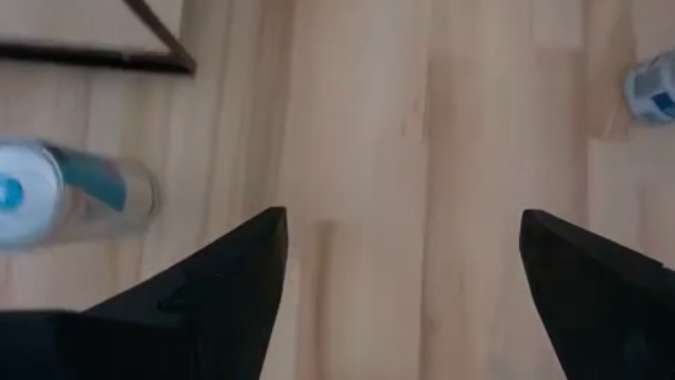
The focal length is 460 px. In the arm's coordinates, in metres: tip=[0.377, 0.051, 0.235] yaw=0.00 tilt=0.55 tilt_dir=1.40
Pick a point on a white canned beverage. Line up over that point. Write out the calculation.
White canned beverage: at (33, 193)
Spot straight below the gripper: (356, 240)
Offset right in the image ~ -0.149 m
Offset up in the image ~ 0.018 m
Image right, in the arm's axes = (cos(yaw), sin(yaw)) = (cos(0.00), sin(0.00)) = (1.000, 0.000)
Image up, in the arm's axes = (-sin(yaw), cos(yaw)) = (0.000, 1.000)
Move = offset right * image right + offset up * image up = -0.149 * (1.000, 0.000) + 0.018 * (0.000, 1.000) = (-0.149, 0.018) m
Goal = tip + move = (0.377, 0.051) + (-0.149, 0.018) = (0.228, 0.069) m
Length of the move = sqrt((-0.149)**2 + 0.018**2) = 0.150 m
Lined up already (within 0.02 m)? 0.150 >= 0.02, so no
